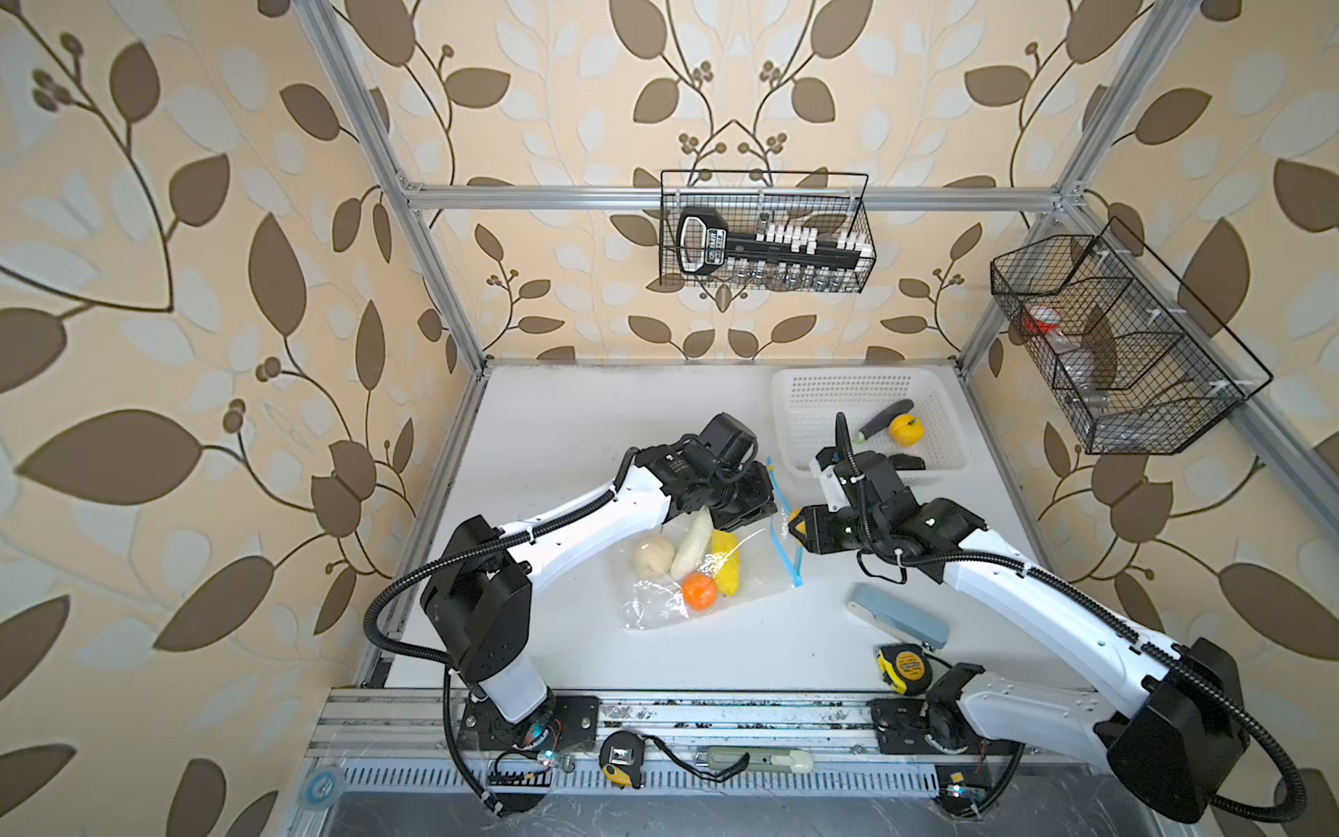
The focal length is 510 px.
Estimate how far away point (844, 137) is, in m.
0.869
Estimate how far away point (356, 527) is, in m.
0.845
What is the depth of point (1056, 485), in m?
0.979
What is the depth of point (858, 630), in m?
0.846
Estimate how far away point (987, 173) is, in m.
0.914
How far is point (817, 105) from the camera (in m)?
0.828
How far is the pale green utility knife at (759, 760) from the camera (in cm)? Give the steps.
Actual size: about 15.4 cm
Endpoints: (704, 760), (814, 760)
Size in the image = 814 - 704 = 110 px
Distance from the camera = focal length * actual size / size in the image = 510 * 15.4 / 110 = 71.4 cm
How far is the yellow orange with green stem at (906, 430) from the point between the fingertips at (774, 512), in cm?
39.9
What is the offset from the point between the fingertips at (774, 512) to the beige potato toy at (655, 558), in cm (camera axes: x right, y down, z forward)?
-18.9, 9.2, 7.3
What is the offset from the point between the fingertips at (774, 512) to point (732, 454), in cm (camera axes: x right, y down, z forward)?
-7.8, -10.2, -15.4
